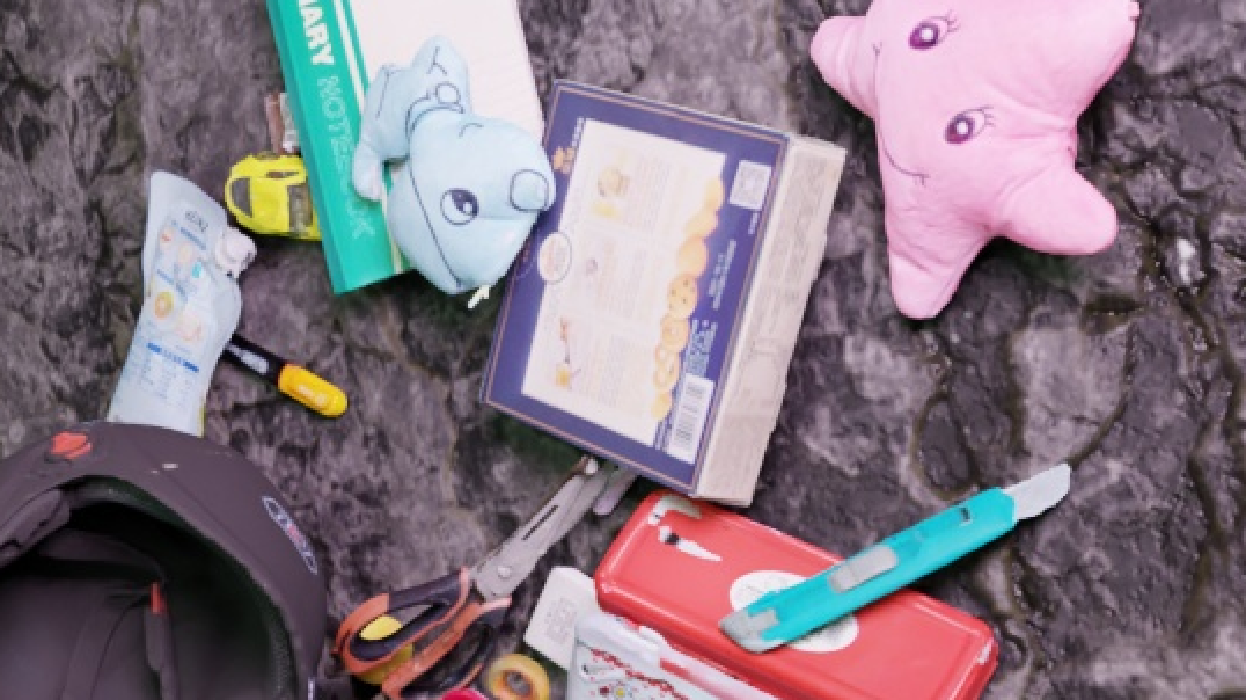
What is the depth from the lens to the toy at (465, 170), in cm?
114.3
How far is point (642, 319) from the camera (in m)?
1.06
